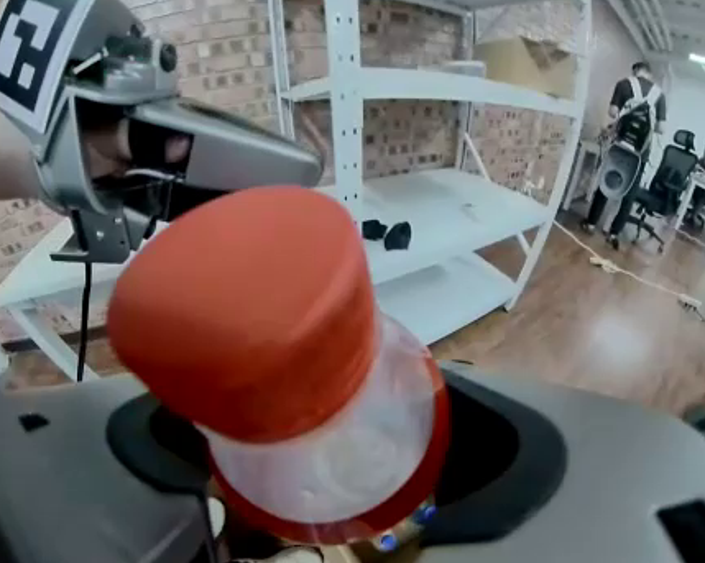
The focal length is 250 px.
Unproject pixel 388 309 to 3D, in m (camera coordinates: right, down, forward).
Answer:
(0.155, 0.121, 1.078)

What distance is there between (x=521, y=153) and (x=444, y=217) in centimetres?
132.4

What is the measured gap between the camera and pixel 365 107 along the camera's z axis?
89.9cm

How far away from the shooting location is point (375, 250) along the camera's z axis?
2.150ft

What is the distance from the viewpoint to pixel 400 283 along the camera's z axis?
119.7 centimetres

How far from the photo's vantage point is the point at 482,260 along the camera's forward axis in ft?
4.301

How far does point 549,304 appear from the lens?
128.4 cm

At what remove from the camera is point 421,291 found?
1.153 metres

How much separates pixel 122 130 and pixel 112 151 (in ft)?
0.044

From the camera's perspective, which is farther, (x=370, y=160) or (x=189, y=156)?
(x=370, y=160)

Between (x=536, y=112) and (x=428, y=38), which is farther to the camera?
(x=536, y=112)

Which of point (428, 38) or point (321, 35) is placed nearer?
point (321, 35)

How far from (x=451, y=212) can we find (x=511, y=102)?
0.415 metres

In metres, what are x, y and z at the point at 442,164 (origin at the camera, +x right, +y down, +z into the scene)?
(0.520, -0.634, 1.253)

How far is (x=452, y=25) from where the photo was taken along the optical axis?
29.91 inches

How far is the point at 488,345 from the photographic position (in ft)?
3.698

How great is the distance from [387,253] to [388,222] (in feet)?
0.599
